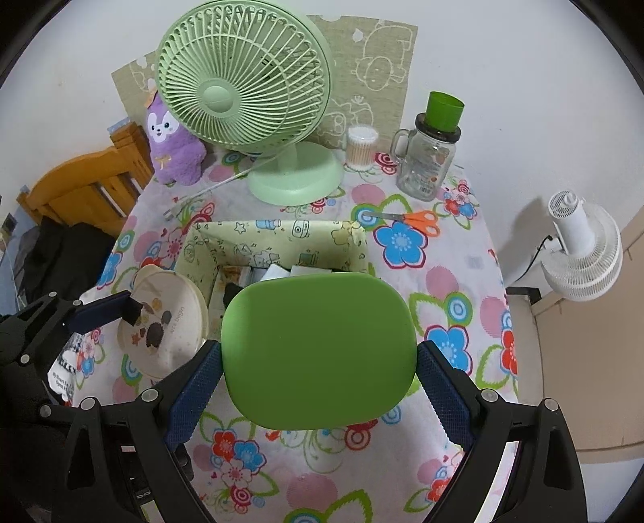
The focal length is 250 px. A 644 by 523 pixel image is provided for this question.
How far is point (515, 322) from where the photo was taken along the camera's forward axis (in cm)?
99.2

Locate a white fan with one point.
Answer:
(580, 250)

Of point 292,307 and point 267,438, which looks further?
point 267,438

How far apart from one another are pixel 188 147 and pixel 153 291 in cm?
36.5

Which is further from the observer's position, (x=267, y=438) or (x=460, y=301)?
(x=460, y=301)

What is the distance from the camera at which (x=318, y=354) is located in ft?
0.341

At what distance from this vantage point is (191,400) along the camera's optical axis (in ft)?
0.240

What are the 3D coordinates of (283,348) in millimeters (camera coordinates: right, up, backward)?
(-16, -32, -104)

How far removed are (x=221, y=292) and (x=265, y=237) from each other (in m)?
0.093

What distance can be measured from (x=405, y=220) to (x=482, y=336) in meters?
0.211

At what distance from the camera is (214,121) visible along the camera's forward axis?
220 millimetres

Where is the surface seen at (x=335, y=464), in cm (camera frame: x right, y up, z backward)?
(1.8, -21.2, -21.8)

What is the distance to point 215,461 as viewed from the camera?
0.705 feet

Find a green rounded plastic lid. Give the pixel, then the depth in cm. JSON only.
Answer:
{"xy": [320, 350], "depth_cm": 10.4}

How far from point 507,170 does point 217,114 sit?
2.024ft

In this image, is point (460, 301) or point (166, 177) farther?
point (166, 177)

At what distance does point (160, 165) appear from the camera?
1.245 ft

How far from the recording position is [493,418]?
0.052m

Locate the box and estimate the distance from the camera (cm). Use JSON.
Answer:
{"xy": [278, 237], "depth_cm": 26.1}

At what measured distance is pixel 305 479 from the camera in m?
0.209
